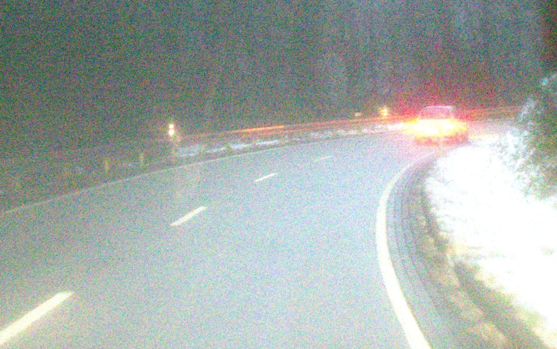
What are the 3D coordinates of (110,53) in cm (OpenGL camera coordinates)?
(-533, 381, -5052)

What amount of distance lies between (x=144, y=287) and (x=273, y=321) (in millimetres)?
2609

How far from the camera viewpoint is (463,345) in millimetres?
11149

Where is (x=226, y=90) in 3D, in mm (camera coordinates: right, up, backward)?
(-2102, 3350, -64470)

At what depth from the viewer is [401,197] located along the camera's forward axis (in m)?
28.1

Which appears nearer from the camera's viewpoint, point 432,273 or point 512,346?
point 512,346

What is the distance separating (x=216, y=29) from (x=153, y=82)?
39.0 ft

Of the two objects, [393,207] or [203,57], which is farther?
[203,57]

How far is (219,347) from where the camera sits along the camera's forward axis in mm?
10885

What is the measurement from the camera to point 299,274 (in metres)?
15.5

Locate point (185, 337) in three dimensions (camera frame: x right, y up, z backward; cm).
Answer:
(-66, -114, -1133)

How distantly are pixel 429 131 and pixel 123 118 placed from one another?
514 inches

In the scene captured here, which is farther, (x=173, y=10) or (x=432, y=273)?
(x=173, y=10)

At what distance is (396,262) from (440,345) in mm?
5676

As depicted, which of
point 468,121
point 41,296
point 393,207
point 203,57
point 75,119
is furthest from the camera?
point 203,57

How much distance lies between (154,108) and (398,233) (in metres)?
35.6

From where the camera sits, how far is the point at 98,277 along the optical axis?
15607mm

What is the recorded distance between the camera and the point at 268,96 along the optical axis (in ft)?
235

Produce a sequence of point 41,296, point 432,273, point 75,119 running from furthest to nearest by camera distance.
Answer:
point 75,119
point 432,273
point 41,296

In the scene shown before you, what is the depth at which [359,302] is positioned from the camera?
44.5ft

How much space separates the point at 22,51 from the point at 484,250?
2657 centimetres

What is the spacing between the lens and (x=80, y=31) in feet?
167

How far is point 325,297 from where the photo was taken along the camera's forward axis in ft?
45.6
